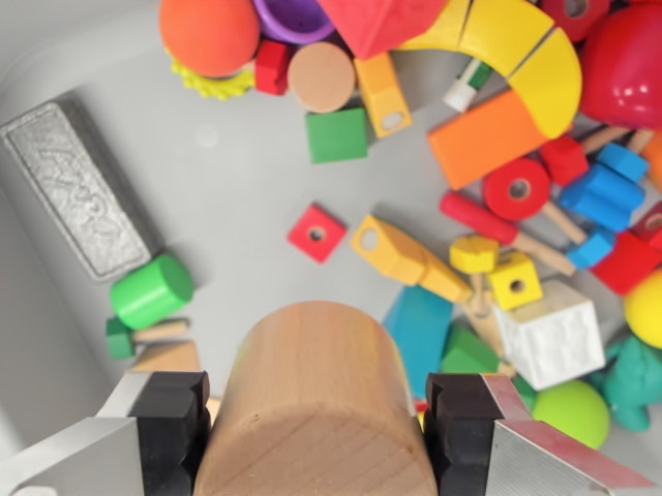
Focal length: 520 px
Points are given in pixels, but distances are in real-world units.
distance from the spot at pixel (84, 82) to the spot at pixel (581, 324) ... 15.6 inches
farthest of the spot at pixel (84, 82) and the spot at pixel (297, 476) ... the spot at pixel (84, 82)
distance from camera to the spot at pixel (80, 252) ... 15.6 inches
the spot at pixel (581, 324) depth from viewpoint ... 15.1 inches
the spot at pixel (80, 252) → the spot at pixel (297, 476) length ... 14.0 inches
